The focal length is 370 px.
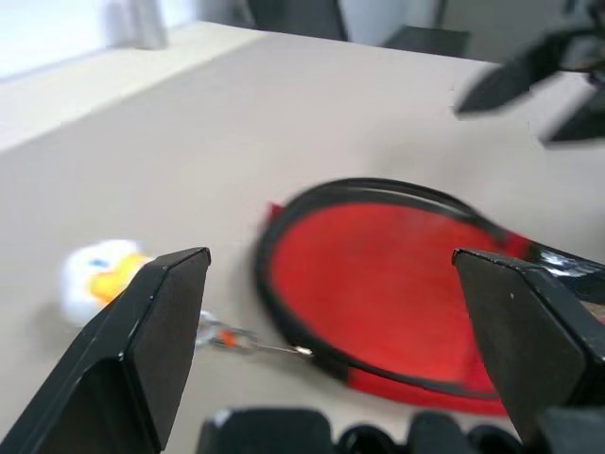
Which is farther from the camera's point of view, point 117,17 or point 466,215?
point 117,17

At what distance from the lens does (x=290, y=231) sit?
0.274m

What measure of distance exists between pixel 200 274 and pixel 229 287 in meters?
0.152

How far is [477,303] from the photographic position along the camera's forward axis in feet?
0.303

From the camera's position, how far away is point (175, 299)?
0.252 feet

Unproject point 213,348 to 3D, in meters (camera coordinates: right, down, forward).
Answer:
(-0.055, 0.070, 0.213)

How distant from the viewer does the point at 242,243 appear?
0.280 meters

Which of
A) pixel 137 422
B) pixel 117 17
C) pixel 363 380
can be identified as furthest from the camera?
pixel 117 17

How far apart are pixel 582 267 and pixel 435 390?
152mm

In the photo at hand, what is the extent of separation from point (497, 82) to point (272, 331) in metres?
0.201

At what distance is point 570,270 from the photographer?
243 millimetres

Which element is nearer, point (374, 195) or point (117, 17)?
point (374, 195)

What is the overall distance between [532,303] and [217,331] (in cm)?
18.2

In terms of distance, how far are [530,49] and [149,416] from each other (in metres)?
0.263

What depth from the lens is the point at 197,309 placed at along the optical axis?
0.306 ft

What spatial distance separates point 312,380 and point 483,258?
0.449 feet

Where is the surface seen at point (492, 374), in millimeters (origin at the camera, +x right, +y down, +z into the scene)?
(41, 33, 83)

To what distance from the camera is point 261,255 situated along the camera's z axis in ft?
0.811

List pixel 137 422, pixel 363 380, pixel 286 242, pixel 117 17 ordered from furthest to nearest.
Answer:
pixel 117 17
pixel 286 242
pixel 363 380
pixel 137 422

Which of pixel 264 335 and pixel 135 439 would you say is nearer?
pixel 135 439

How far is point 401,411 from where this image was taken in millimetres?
188

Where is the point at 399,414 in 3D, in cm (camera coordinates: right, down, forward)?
(4.6, 9.5, 18.7)

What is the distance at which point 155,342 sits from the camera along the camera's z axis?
0.066 m
